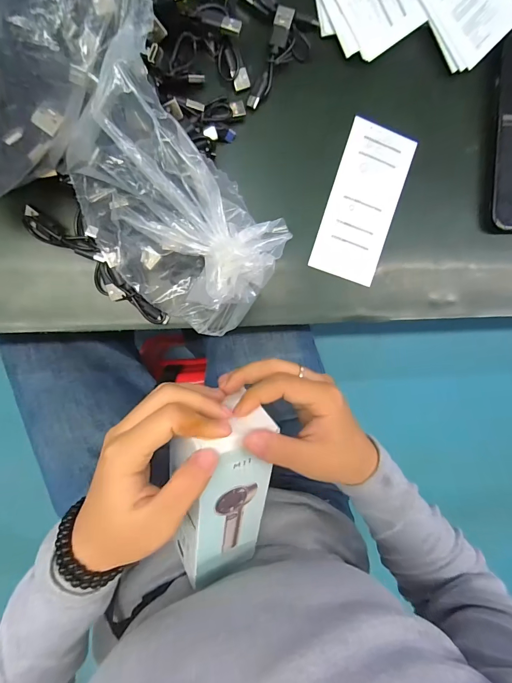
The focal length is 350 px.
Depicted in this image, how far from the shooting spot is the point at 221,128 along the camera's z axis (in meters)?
0.246

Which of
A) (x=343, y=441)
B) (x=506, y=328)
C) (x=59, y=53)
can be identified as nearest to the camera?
(x=59, y=53)

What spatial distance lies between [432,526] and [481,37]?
1.301 ft

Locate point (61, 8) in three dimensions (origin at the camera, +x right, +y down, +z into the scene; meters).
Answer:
(-0.092, -0.158, 0.166)

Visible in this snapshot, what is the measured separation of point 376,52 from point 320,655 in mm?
392

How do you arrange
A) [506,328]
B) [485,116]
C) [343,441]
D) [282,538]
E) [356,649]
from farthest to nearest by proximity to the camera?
[506,328] > [282,538] > [485,116] > [343,441] > [356,649]

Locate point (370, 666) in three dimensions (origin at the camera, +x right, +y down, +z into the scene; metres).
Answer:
(0.061, 0.172, 0.185)

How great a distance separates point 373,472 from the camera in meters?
0.260

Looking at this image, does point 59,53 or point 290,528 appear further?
point 290,528

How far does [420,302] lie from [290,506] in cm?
24.1

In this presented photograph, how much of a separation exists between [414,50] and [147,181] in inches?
9.36

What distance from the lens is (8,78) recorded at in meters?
0.166

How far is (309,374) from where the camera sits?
10.17 inches

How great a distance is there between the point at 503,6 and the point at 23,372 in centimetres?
60.3

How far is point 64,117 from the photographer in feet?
0.641

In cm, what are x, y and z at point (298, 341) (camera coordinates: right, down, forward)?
(5.4, 0.0, 44.4)

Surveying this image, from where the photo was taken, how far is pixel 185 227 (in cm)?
20.3

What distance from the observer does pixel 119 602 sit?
0.338 m

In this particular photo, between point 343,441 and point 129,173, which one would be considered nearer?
point 129,173

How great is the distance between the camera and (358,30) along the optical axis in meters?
0.254

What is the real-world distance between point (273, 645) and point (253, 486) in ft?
0.298

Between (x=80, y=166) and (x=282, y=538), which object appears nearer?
(x=80, y=166)

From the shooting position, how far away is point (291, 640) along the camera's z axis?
197 mm
